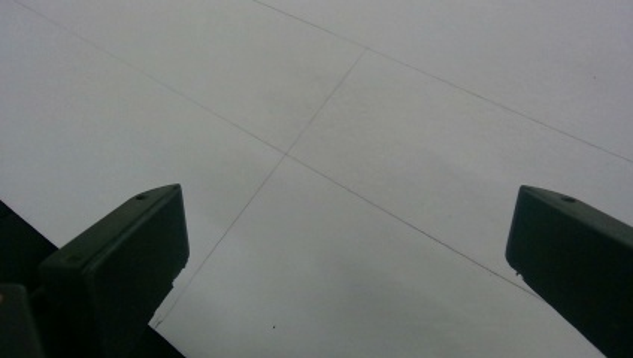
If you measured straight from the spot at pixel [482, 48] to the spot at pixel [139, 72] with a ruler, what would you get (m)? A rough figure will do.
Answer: 0.23
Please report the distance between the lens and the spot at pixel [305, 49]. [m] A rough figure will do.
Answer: 0.22
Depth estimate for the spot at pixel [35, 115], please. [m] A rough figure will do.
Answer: 0.21
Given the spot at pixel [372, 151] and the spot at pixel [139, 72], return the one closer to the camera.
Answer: spot at pixel [372, 151]
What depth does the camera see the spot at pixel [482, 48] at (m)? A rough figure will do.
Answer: 0.21
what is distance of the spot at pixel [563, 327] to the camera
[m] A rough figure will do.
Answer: 0.15
